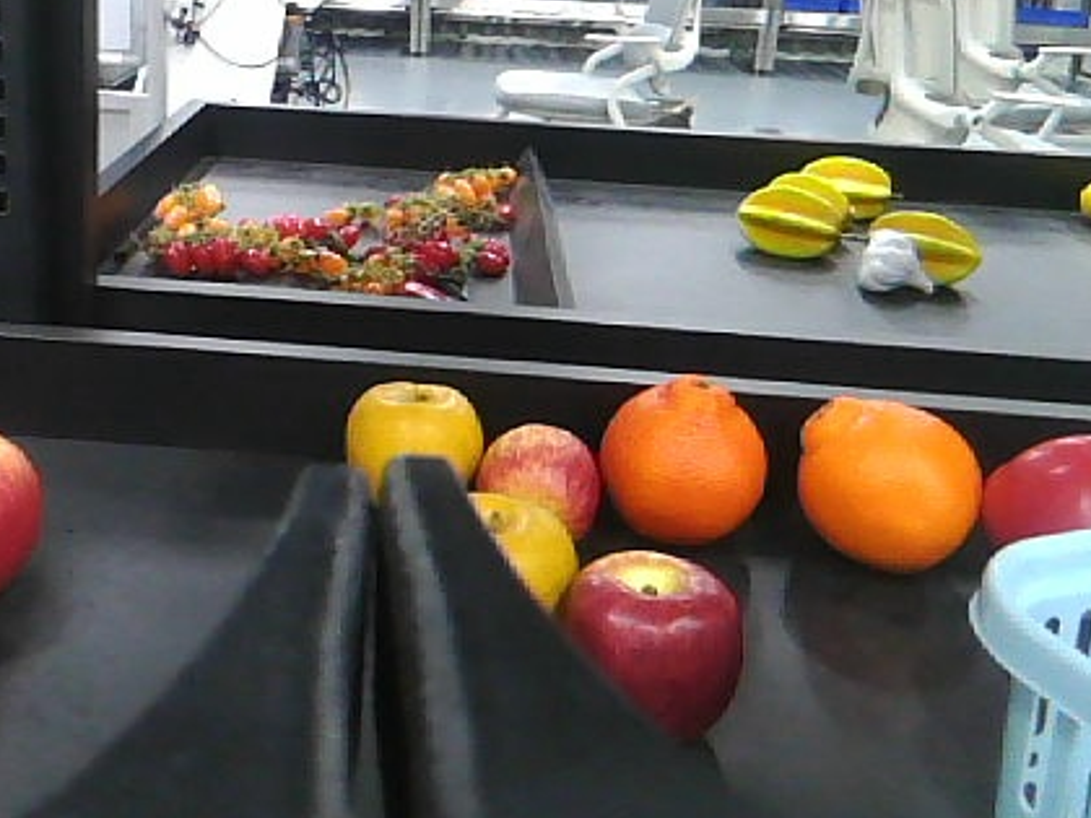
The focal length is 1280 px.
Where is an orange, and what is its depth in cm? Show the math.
Position in the image: (684, 460)
Edge pixels: (646, 390), (719, 536)
Size in pixels = √((719 - 646)² + (536 - 390)²) = 163 px
Actual size ≈ 8.9 cm
Distance from the camera = focal length · actual size / size in pixels = 1280 · 8.9 / 163 = 69.9 cm
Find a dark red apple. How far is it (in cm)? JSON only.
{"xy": [1066, 481], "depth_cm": 67.3}
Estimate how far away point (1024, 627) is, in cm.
40.1
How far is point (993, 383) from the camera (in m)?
0.885
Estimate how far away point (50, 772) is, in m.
0.519
